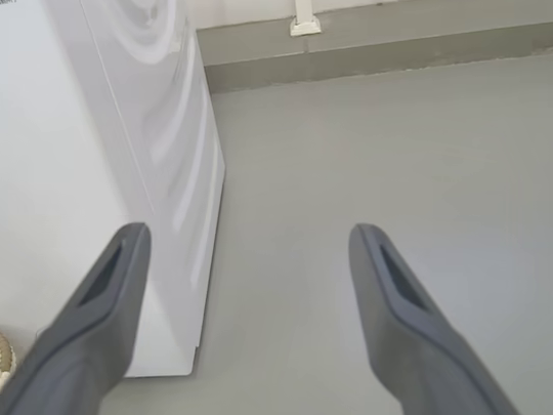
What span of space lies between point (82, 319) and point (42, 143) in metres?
0.339

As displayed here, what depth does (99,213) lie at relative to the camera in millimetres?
420

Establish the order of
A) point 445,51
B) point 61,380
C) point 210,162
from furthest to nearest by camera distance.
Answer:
point 445,51
point 210,162
point 61,380

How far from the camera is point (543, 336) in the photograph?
1.965ft

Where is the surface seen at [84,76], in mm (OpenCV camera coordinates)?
(-140, -95, 350)

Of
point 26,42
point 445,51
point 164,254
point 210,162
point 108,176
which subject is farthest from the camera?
point 445,51

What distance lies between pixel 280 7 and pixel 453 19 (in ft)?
1.312

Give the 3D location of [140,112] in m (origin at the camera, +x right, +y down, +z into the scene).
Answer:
(-0.128, -0.089, 0.459)

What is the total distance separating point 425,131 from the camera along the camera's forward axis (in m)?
0.947

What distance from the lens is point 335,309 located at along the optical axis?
66.0 cm

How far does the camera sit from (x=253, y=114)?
3.563ft

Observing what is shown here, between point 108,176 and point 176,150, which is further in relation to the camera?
point 176,150

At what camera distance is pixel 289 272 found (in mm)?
718

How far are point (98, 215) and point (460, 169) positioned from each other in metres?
0.623

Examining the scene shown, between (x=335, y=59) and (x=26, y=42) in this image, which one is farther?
(x=335, y=59)

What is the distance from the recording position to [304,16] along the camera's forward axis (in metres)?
1.141

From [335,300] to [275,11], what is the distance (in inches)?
31.80

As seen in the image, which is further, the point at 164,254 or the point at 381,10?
the point at 381,10

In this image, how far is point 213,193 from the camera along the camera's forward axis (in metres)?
0.785

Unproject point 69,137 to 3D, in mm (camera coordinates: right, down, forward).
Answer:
(-158, -52, 369)

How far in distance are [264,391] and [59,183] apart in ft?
1.093

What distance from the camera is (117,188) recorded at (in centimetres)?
40.8

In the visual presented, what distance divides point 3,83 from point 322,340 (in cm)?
45.4
